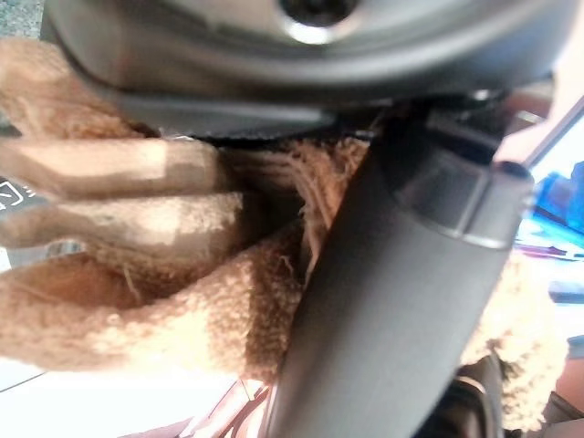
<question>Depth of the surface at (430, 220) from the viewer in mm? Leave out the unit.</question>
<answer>54</answer>
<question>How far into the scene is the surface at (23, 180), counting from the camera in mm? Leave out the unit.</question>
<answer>80</answer>
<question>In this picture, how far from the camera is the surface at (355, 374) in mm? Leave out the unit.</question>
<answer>65</answer>
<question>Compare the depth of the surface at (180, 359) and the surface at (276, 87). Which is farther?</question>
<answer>surface at (180, 359)</answer>
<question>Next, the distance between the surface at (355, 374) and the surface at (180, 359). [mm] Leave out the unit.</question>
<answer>46</answer>
